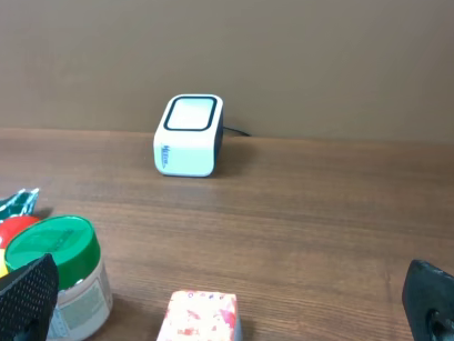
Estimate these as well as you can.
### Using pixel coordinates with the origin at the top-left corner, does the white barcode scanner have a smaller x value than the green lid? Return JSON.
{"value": "no"}

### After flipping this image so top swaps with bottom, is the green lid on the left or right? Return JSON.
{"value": "left"}

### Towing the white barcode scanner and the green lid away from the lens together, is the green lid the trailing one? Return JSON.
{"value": "yes"}

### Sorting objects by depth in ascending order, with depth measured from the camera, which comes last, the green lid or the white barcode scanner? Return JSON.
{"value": "the white barcode scanner"}

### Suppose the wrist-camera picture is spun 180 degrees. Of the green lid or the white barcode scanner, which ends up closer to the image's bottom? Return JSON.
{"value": "the white barcode scanner"}

